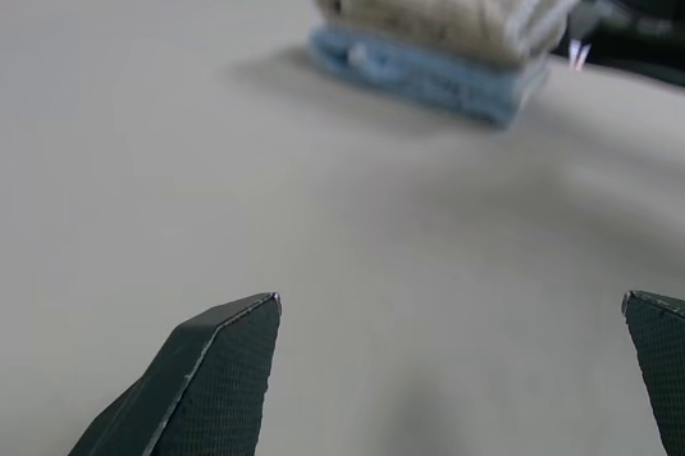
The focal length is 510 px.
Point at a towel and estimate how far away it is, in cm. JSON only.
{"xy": [446, 0], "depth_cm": 31.8}
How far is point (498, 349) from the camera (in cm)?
16.2
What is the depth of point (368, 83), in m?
0.367
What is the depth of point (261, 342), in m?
0.093
